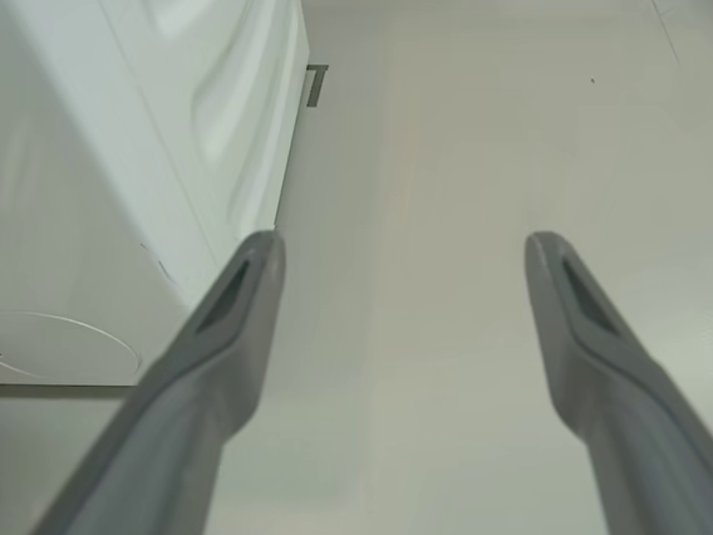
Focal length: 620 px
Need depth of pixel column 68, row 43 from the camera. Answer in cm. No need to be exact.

26 cm.

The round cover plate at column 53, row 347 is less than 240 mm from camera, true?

No.

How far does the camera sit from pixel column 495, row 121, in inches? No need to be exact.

28 in.

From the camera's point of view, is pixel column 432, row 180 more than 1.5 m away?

No.

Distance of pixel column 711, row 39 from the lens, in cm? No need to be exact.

78 cm.

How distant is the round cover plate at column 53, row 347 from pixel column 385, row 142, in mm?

414 mm.

